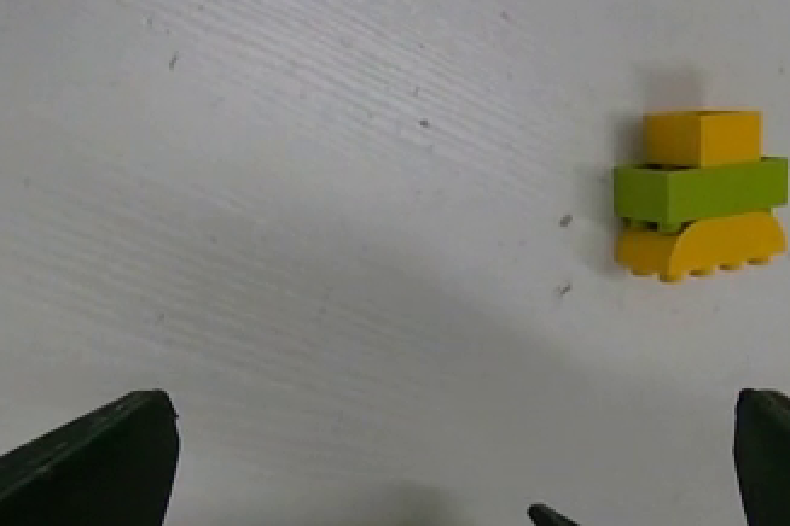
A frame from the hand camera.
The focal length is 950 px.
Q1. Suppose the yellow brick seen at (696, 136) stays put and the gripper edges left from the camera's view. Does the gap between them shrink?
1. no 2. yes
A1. 1. no

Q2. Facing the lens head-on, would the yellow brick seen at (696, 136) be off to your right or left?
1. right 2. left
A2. 2. left

